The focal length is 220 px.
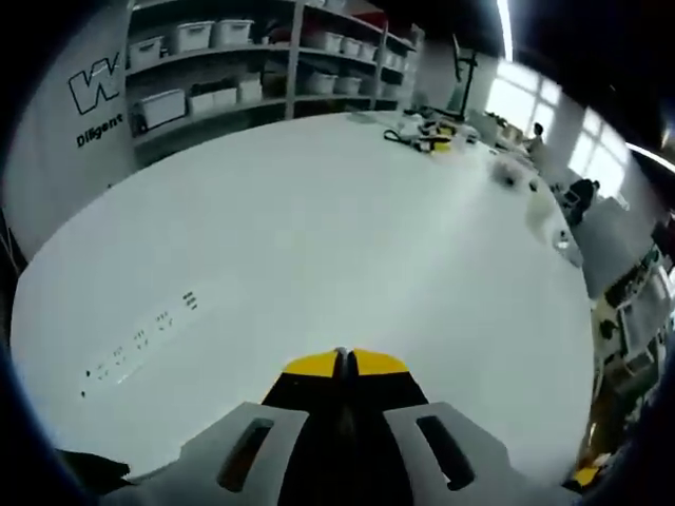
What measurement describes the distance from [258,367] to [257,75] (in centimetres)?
272.2

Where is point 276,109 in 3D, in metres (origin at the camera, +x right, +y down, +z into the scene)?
(-0.784, -1.748, 2.270)

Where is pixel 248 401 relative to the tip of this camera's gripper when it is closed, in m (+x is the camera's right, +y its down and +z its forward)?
(-0.079, 0.080, 0.030)

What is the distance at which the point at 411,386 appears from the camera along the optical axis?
0.074 m

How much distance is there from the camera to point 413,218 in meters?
0.372

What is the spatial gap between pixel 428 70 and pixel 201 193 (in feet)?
17.793

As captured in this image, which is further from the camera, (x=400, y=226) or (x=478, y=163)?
(x=478, y=163)

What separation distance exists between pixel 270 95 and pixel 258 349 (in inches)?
105.52

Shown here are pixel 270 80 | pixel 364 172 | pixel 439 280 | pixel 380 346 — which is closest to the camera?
pixel 380 346

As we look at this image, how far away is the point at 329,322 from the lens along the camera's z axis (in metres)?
0.224

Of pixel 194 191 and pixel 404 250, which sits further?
pixel 194 191

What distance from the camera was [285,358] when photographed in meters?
0.189

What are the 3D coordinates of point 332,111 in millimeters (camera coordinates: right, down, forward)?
(-124, -2061, 2832)

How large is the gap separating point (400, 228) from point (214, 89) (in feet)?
8.076

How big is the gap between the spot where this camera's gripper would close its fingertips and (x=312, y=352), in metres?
0.090

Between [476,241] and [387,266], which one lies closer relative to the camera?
[387,266]

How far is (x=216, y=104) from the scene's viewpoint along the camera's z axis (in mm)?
1463

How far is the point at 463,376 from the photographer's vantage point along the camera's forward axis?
0.612ft

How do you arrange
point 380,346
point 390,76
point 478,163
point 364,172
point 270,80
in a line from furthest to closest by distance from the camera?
point 390,76
point 270,80
point 478,163
point 364,172
point 380,346

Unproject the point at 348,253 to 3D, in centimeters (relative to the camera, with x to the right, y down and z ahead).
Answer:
(1.0, 0.1, 29.5)

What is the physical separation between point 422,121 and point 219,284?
972 millimetres

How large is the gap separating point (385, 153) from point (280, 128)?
1.319 ft

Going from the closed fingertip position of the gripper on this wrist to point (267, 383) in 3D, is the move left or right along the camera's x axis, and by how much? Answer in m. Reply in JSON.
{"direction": "left", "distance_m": 0.064}

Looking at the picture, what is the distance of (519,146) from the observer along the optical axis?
226.8cm

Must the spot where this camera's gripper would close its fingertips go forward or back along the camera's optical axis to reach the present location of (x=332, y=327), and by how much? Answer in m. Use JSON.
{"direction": "forward", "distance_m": 0.096}

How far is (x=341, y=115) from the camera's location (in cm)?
95.7

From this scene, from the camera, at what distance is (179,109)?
1.215 m
